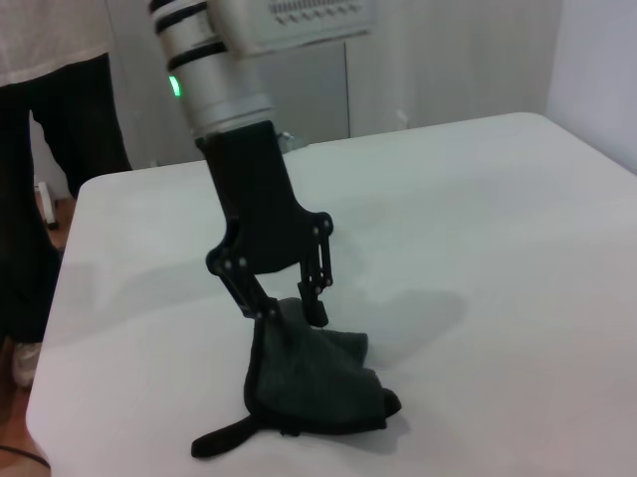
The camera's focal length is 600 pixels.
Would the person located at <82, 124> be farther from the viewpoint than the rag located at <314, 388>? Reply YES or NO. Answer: YES
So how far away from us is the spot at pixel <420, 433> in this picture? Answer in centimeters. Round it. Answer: 38cm
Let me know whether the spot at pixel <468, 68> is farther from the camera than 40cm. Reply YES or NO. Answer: YES
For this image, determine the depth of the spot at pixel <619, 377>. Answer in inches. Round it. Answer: 16in
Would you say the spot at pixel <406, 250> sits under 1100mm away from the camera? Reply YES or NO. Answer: YES
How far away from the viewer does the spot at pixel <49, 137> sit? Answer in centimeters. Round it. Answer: 134cm
